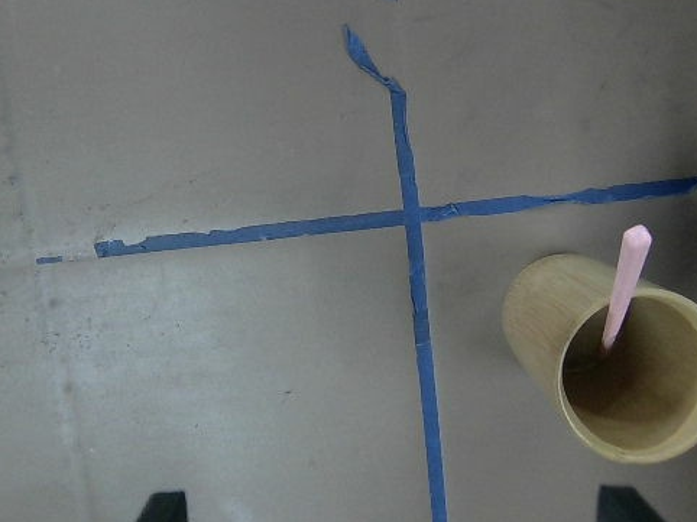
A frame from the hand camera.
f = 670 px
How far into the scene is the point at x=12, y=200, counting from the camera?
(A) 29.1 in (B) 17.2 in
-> (B) 17.2 in
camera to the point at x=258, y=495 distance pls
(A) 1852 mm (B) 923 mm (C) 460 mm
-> (C) 460 mm
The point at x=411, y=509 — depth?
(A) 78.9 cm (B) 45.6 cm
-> (B) 45.6 cm
